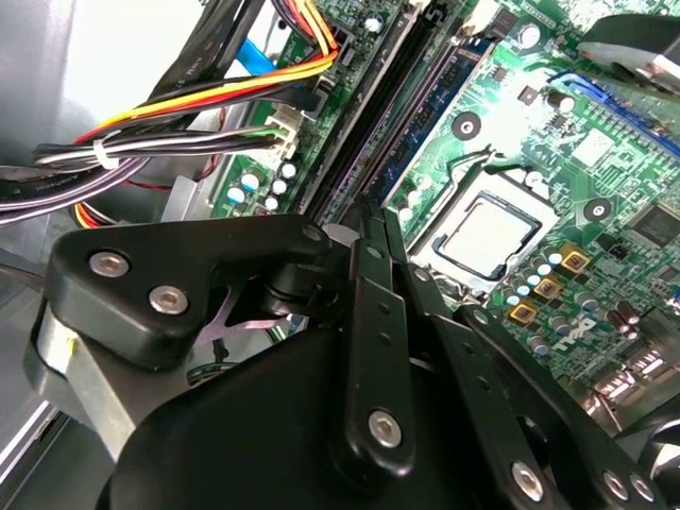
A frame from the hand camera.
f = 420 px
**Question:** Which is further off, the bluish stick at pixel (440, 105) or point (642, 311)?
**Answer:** point (642, 311)

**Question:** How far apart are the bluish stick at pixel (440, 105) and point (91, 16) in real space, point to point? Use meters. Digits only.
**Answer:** 0.154

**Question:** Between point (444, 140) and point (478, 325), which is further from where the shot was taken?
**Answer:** point (444, 140)

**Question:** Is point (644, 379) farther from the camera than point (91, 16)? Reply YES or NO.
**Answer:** YES.

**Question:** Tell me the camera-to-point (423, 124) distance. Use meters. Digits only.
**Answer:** 0.175

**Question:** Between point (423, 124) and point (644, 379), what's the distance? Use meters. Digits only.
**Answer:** 0.194

